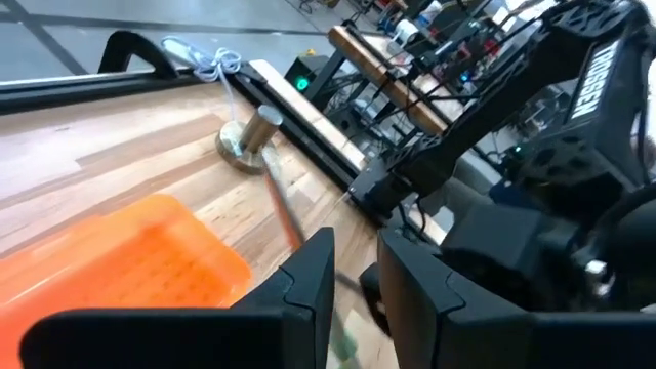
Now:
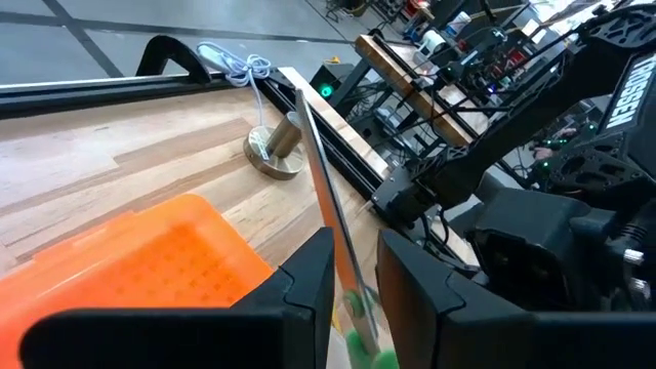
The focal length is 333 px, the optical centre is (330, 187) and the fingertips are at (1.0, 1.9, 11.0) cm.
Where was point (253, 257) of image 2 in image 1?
[230, 255]
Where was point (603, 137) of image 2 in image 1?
[570, 128]
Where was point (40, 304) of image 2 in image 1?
[3, 315]
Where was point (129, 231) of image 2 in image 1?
[95, 235]
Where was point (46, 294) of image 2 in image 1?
[8, 305]
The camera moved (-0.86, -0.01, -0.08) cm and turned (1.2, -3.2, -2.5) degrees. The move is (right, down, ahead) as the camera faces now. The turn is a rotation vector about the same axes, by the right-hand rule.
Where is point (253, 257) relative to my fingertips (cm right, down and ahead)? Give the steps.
Match in image 1: (230, 255)
Lens distortion: small
Without the rotation = (230, 255) rotated by (-1.2, 3.2, 2.5) degrees = (247, 257)
Disparity in x = 247 - 253 = -6 px, too small to triangulate
Depth by eye ≈ 34.2 cm
Right of the camera = (x - centre x) · depth / focal length = (253 - 330) · 34.2 / 333 = -7.9 cm
Down from the camera = (y - centre y) · depth / focal length = (257 - 187) · 34.2 / 333 = 7.2 cm
Offset = (right, down, depth) - fingertips = (-7.9, 7.2, 34.2) - (1.0, 1.9, 11.0) = (-8.9, 5.3, 23.2) cm
Between the fingers? no
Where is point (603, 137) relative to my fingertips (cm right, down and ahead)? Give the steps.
Match in image 1: (570, 128)
Lens distortion: small
Without the rotation = (570, 128) rotated by (-1.2, 3.2, 2.5) degrees = (601, 144)
Disparity in y = 144 - 137 = 7 px, too small to triangulate
Depth by eye ≈ 26.0 cm
Right of the camera ≈ 21.6 cm
Down from the camera ≈ -3.9 cm
Offset = (right, down, depth) - fingertips = (21.6, -3.9, 26.0) - (1.0, 1.9, 11.0) = (20.6, -5.8, 15.0) cm
Between the fingers? no
